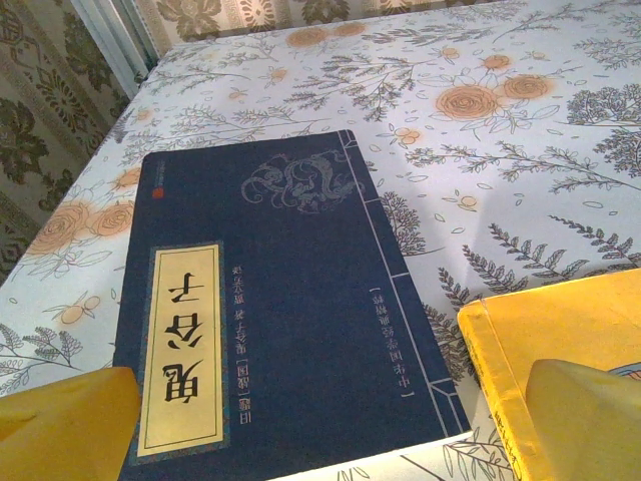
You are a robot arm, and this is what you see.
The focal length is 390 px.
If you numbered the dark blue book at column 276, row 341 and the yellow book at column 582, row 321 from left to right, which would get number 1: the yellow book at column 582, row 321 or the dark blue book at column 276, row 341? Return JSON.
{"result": "the dark blue book"}
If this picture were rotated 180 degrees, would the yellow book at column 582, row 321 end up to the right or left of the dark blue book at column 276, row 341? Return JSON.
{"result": "left"}
